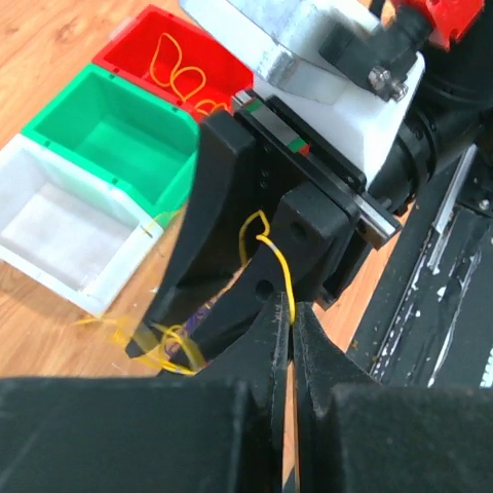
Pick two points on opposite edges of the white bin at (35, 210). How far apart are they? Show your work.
True size ≈ 12.1 cm
Opposite edges: (21, 271), (82, 169)
Size in the image = √((82 − 21)² + (271 − 169)²) = 119 px
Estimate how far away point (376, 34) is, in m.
0.11
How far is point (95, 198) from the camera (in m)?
0.51
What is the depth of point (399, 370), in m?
0.51
